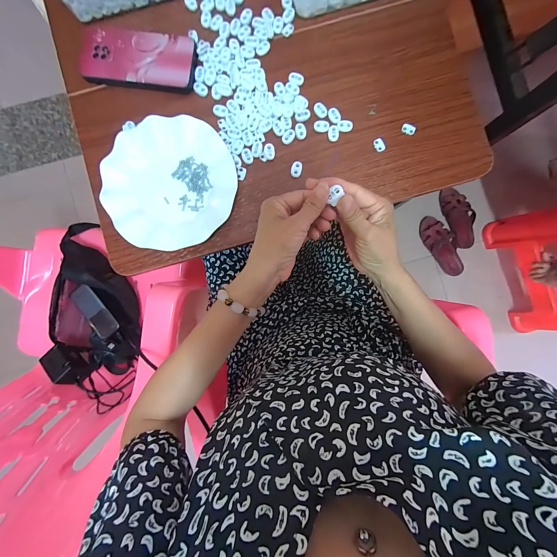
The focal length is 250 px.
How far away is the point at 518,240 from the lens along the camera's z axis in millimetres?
793

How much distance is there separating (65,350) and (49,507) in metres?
0.314

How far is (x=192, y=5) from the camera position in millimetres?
380

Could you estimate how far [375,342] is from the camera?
374 millimetres

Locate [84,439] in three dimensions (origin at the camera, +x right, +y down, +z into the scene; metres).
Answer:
(-0.348, 0.290, 0.448)

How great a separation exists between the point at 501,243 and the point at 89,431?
1.234 m

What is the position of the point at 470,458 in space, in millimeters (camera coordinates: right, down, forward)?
(125, 117, 162)

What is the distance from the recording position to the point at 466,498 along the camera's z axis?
149 millimetres

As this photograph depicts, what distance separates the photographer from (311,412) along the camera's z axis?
0.660 feet

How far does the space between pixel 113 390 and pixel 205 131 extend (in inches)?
21.88

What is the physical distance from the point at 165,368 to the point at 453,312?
0.439 metres

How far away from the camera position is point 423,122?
0.368 m

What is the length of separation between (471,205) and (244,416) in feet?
3.357

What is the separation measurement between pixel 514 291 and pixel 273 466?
1.087 meters

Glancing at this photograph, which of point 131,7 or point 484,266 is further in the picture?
point 484,266

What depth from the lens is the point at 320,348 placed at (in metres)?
0.349

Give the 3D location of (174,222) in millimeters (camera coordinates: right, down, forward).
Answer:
(-150, -81, 361)

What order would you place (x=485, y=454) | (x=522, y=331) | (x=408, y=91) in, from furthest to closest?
1. (x=522, y=331)
2. (x=408, y=91)
3. (x=485, y=454)

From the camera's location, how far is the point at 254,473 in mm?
177

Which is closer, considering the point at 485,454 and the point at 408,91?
the point at 485,454

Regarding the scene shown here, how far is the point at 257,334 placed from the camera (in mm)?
463

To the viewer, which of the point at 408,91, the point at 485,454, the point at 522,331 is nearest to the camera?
the point at 485,454

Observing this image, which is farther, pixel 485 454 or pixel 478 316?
pixel 478 316
